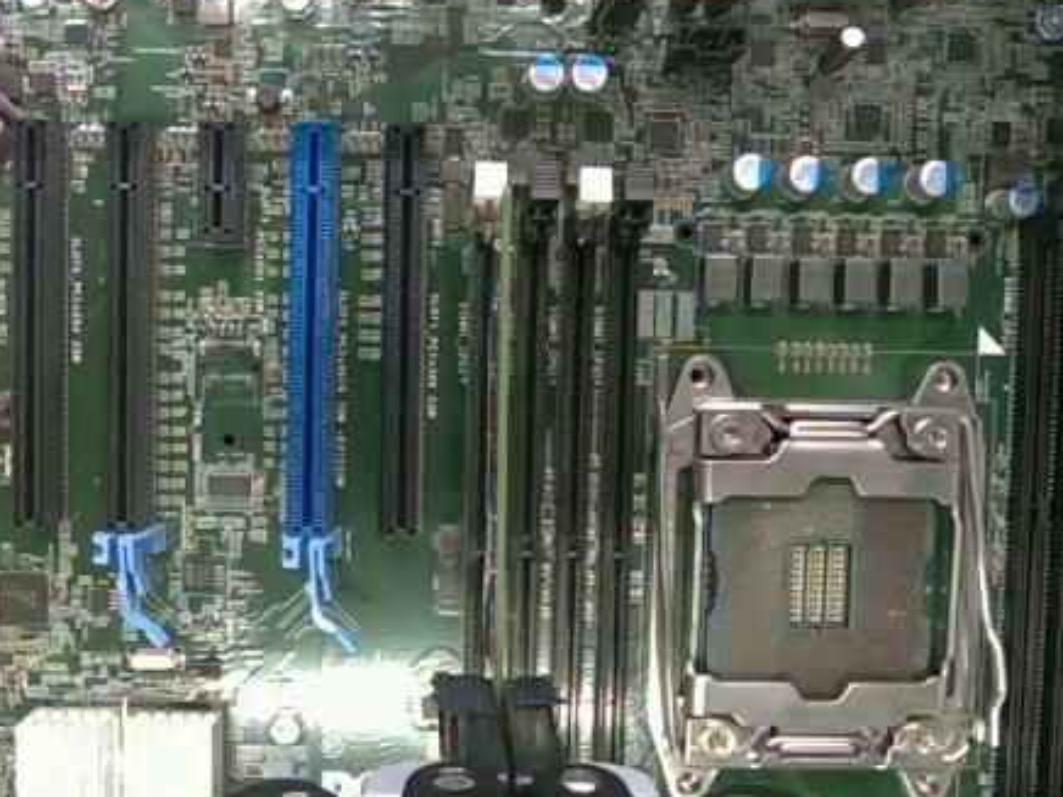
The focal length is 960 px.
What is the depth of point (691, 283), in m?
0.221
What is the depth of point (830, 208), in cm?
22.0
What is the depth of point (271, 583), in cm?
22.4
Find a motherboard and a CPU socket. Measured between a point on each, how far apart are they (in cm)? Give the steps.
Motherboard: pixel (364, 327), depth ~ 22.1 cm
CPU socket: pixel (817, 603), depth ~ 22.2 cm
Gap across the image ~ 12.3 cm
Depth gap = 22.2 - 22.1 = 0.1 cm
Total distance = sqrt(gap across the image**2 + depth gap**2) = sqrt(12.3**2 + 0.1**2) = 12.3 cm
